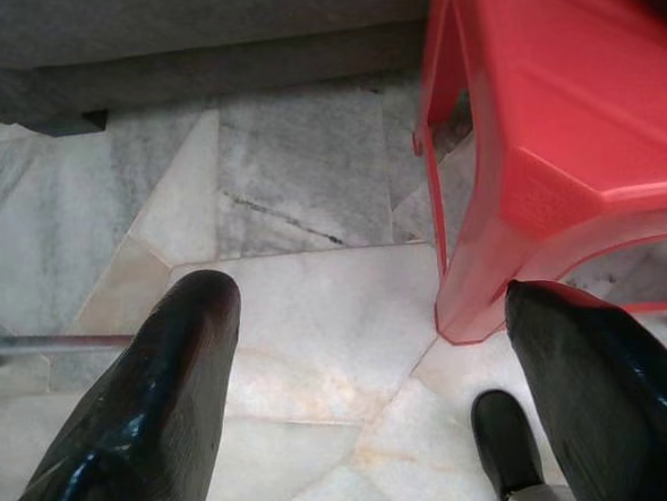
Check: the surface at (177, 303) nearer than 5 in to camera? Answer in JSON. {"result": true}
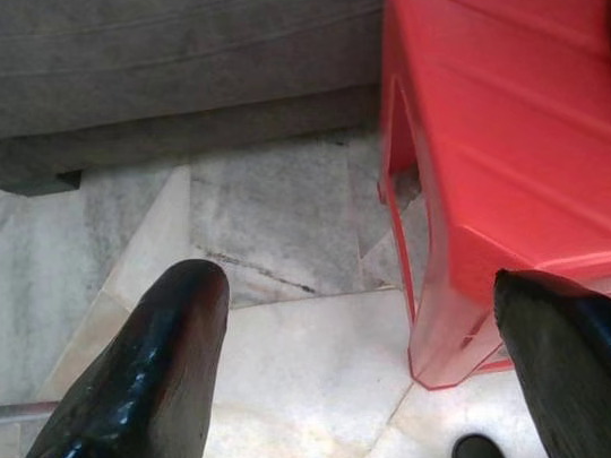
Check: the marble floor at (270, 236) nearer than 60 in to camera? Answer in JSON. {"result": true}
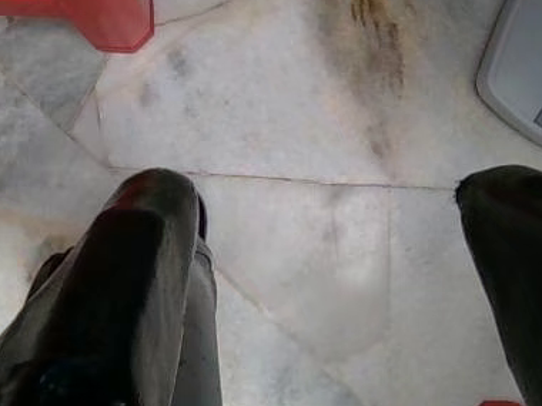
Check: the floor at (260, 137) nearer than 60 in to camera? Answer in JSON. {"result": true}
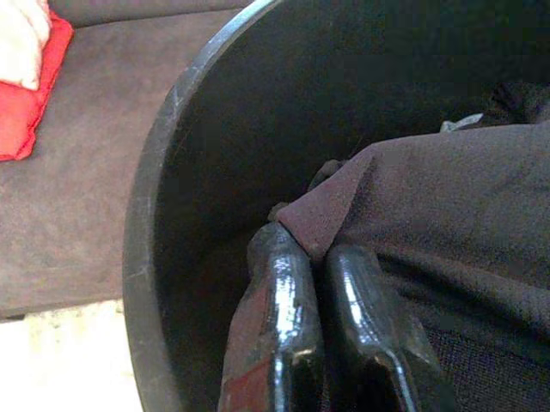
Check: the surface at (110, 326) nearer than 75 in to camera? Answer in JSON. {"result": true}
